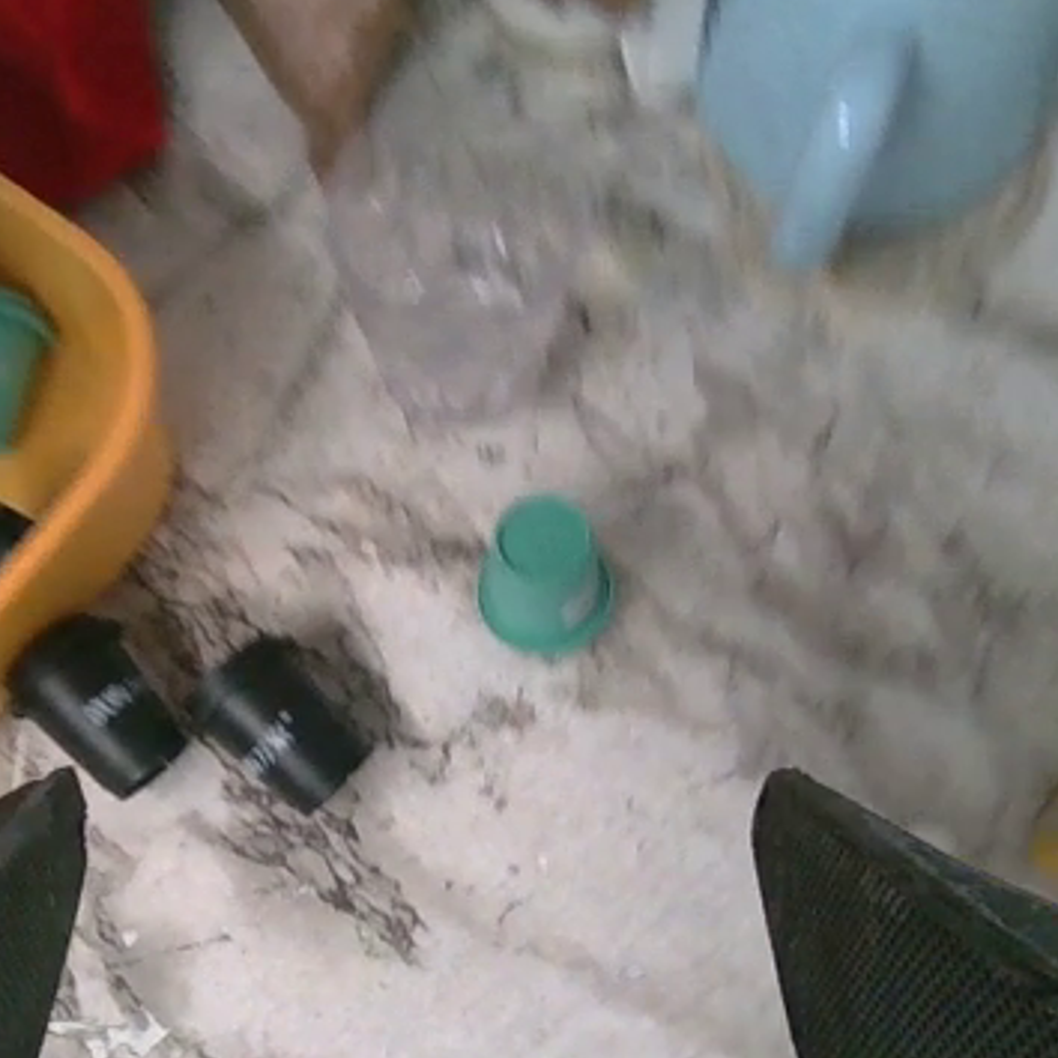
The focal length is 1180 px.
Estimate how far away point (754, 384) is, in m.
0.342
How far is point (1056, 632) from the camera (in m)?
0.317
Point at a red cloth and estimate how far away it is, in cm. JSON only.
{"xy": [7, 49], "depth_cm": 37.4}
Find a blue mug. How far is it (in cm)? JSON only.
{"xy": [880, 82], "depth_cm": 27.1}
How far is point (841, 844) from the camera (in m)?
0.115
